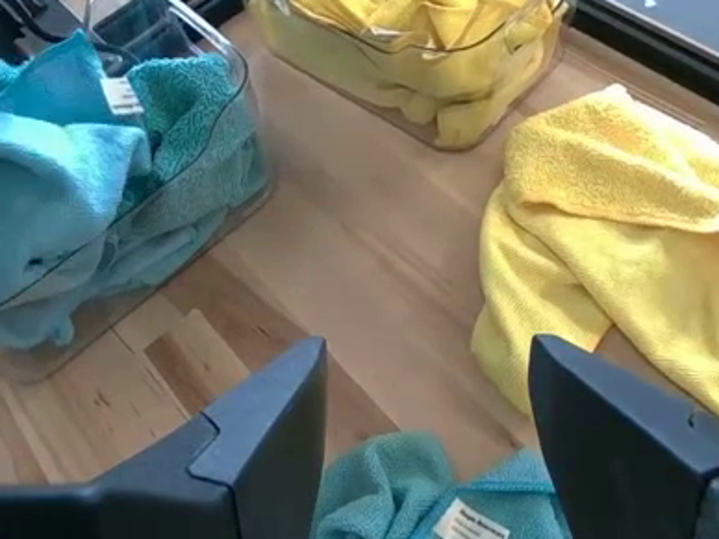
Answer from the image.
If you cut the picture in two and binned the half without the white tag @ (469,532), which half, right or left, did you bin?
left
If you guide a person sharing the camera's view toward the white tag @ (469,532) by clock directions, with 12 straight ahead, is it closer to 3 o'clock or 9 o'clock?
3 o'clock
